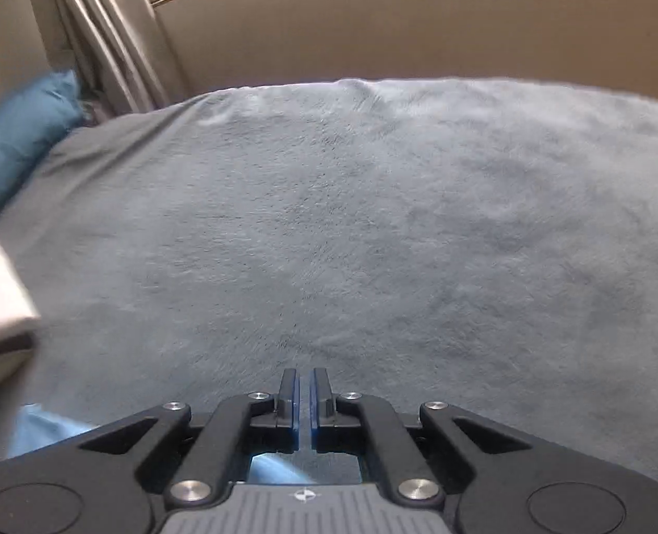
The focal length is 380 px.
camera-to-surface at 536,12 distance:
76 centimeters
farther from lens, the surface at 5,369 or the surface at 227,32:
the surface at 227,32
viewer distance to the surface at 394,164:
31 centimeters
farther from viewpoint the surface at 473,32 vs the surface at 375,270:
the surface at 473,32
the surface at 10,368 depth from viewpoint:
25 centimeters
